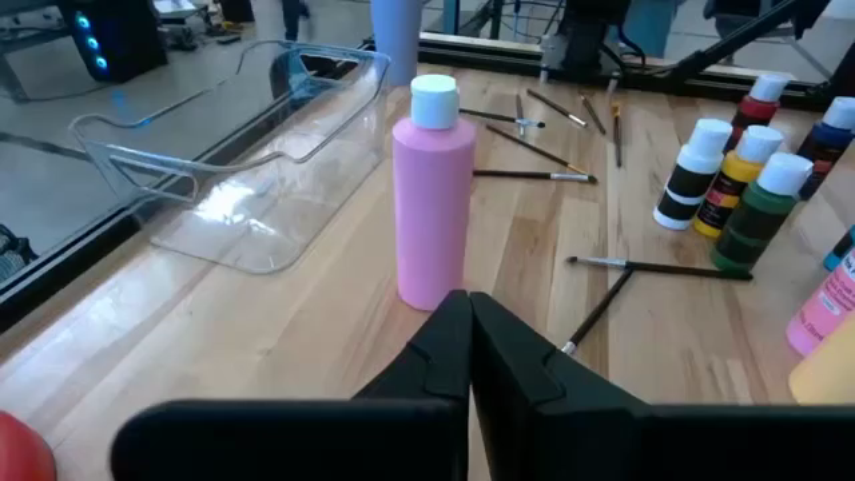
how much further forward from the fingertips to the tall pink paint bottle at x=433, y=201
Estimated 161 mm.
